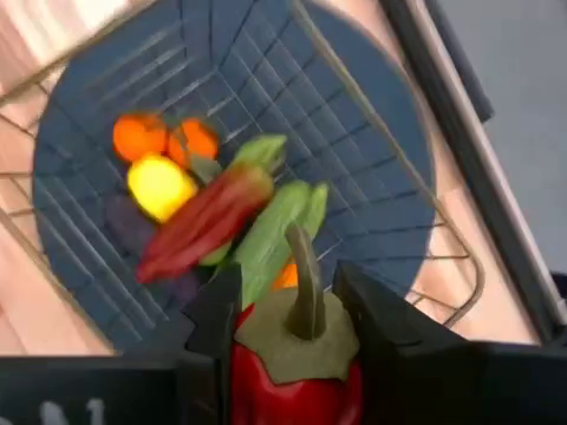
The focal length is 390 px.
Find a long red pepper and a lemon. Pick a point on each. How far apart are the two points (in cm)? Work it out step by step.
Long red pepper: at (201, 218), depth ≈ 28.8 cm
Lemon: at (156, 185), depth ≈ 29.6 cm
Difference in the image plane ≈ 4.4 cm
Depth difference = 29.6 - 28.8 = 0.8 cm
Straight-line distance = sqrt(difference in the image plane^2 + depth difference^2) = sqrt(4.4^2 + 0.8^2) = 4.5 cm
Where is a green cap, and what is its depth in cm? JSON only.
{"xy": [305, 328], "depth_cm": 7.9}
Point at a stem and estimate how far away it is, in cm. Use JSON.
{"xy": [305, 278], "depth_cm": 8.2}
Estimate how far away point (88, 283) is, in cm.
33.0
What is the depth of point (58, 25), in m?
0.333
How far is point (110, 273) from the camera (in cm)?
32.8
